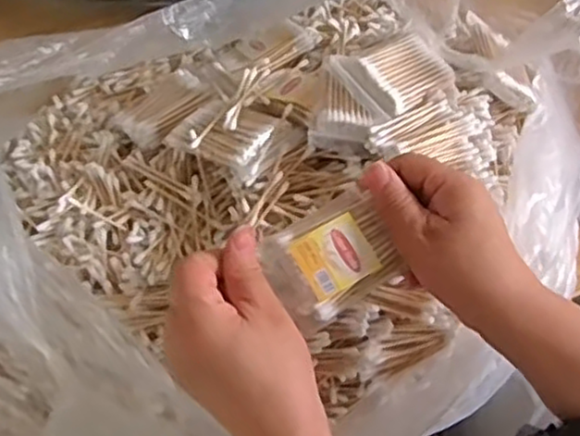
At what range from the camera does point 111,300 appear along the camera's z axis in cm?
53.6

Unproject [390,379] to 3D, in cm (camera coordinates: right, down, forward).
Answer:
(7.6, 12.0, 51.9)

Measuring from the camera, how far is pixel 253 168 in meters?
0.520

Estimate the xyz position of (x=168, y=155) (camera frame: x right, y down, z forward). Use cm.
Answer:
(-9.3, -5.0, 58.7)

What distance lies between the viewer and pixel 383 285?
0.499 meters

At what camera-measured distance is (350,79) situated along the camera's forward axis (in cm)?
52.0

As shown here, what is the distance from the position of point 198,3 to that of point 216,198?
152 mm

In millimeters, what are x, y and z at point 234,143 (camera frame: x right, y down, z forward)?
(-39, -55, 535)

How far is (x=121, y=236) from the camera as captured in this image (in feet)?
1.853

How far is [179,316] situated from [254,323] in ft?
0.126

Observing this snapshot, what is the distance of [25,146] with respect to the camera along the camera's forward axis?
65.1 centimetres

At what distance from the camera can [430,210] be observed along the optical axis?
16.15 inches

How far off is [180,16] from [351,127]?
6.42 inches

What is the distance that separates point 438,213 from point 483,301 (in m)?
0.058

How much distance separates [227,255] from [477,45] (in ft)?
1.038

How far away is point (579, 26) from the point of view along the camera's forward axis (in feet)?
1.602

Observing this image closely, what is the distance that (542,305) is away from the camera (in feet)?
1.269
